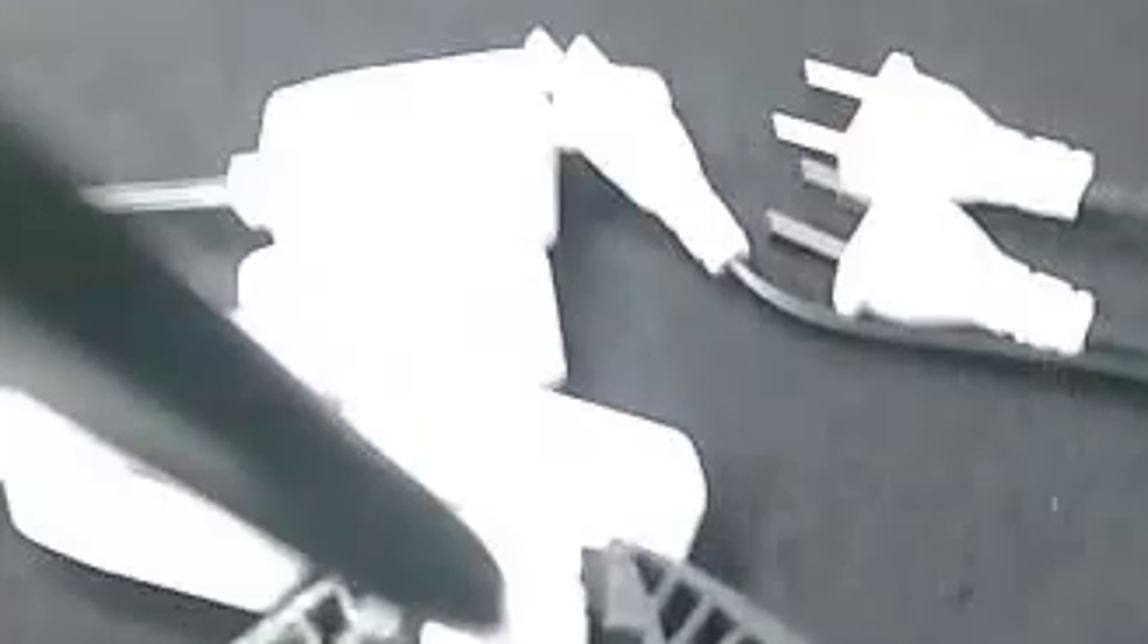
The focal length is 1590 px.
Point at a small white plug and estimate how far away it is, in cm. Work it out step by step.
Pixel: (922, 267)
Endpoints: (846, 251), (1091, 295)
Span in pixels = sqrt((1091 - 846)**2 + (295 - 251)**2) = 249 px
Actual span ~ 3.9 cm
Distance = focal length * actual span / span in pixels = 1590 * 3.9 / 249 = 24.9 cm
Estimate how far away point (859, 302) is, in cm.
25.8
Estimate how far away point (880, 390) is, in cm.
25.3
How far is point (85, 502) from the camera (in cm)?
24.9
